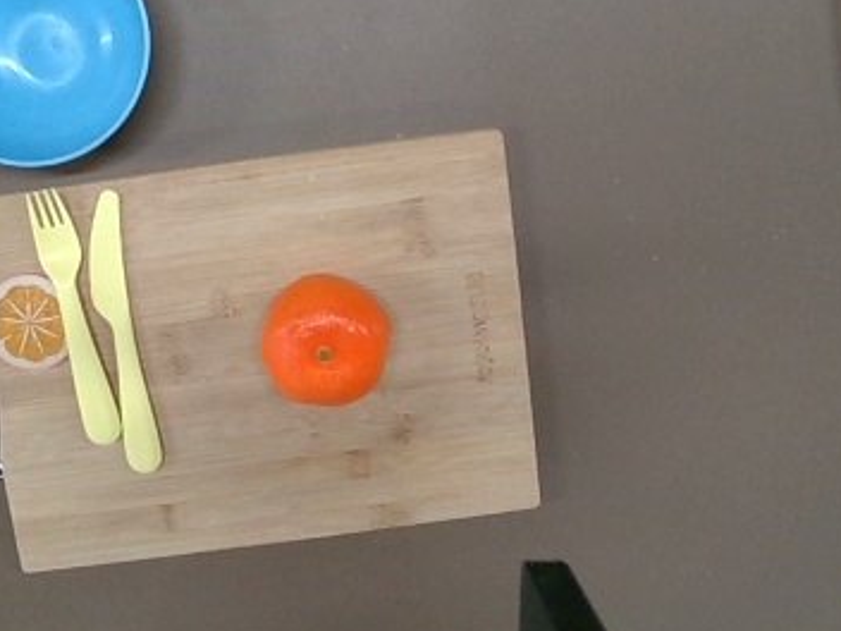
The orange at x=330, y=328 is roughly 0.067 meters across.
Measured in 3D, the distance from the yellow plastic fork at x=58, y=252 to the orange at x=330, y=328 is 0.170 meters.
